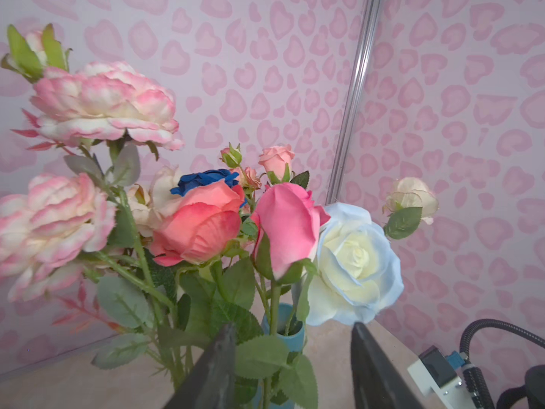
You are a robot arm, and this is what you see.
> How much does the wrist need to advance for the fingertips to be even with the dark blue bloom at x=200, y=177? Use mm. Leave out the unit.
156
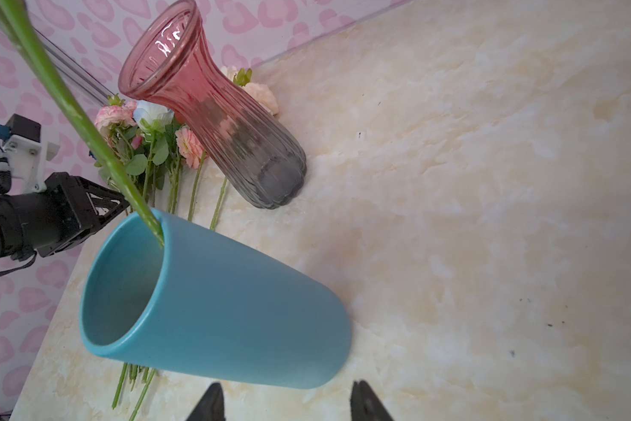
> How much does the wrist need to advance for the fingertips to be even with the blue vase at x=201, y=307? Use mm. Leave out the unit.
48
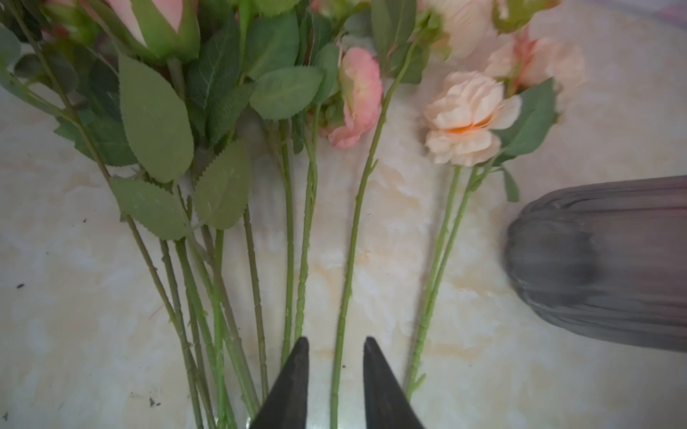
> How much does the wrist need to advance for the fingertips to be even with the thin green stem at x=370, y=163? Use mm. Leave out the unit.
135
